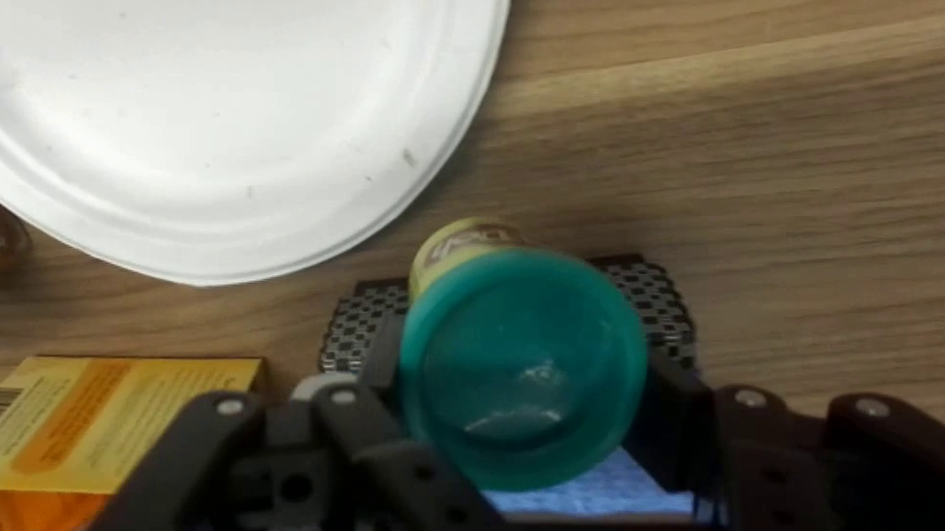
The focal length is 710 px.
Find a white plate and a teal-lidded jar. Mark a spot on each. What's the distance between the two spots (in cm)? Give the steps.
White plate: at (193, 72), depth: about 25.1 cm
Teal-lidded jar: at (524, 343), depth: about 15.0 cm
Difference in the image plane: about 12.7 cm
Depth difference = 25.1 - 15.0 = 10.1 cm
Total distance = sqrt(difference in the image plane^2 + depth difference^2) = sqrt(12.7^2 + 10.1^2) = 16.2 cm
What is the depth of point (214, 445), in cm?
10.8
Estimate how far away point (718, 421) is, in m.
0.12
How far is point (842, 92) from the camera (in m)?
0.23
